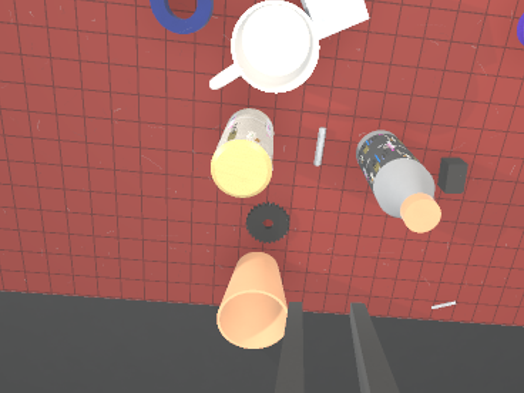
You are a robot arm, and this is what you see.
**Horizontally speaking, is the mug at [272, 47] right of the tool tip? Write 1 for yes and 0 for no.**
0

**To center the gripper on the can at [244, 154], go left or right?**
left

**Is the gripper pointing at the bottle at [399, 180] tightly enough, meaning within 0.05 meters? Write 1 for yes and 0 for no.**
0

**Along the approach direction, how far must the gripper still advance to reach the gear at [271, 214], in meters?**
0.374

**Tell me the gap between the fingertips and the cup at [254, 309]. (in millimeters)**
425

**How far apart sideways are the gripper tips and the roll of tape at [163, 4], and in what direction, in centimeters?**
14.0 left

